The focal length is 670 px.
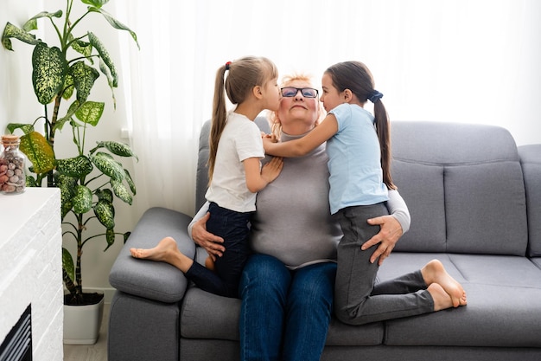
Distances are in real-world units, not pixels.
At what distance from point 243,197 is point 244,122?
278 mm

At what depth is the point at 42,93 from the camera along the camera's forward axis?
2.35 m

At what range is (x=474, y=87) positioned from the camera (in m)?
3.27

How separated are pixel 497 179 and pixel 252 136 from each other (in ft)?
4.05

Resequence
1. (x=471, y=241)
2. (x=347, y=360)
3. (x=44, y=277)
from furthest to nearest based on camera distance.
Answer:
1. (x=471, y=241)
2. (x=347, y=360)
3. (x=44, y=277)

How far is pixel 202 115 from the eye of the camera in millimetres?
3125

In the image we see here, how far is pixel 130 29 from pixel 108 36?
243 millimetres

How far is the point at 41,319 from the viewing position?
201cm

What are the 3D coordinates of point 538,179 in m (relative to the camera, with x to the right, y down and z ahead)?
(1.21, 0.00, 3.03)

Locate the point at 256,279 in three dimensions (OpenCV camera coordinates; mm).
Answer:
(-50, 343, 2332)

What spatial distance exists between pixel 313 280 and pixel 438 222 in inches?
34.2

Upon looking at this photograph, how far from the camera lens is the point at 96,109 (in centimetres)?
271

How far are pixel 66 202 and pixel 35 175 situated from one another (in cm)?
28

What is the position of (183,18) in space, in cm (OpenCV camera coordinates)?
(-39, -73, 304)

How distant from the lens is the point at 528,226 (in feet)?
9.84

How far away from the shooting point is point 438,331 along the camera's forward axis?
2365 mm

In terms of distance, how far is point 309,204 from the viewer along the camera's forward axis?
249cm

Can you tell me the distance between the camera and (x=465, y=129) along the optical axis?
3.12 metres

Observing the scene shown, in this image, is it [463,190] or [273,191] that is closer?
[273,191]

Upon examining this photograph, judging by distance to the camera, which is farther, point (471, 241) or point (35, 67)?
point (471, 241)

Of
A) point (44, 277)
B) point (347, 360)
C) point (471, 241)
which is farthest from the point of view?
point (471, 241)

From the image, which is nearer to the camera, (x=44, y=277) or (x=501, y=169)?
(x=44, y=277)

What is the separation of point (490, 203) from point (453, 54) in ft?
2.48
